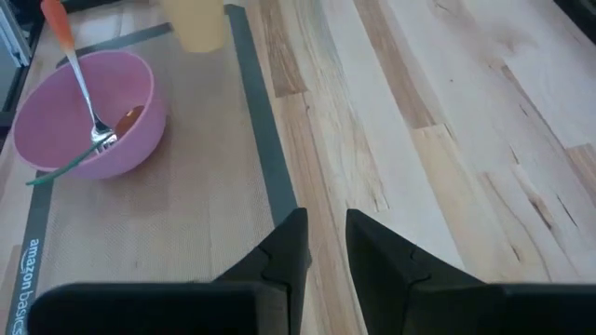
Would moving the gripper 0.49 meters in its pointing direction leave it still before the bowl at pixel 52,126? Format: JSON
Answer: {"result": false}
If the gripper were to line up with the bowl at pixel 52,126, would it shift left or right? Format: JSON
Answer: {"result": "left"}
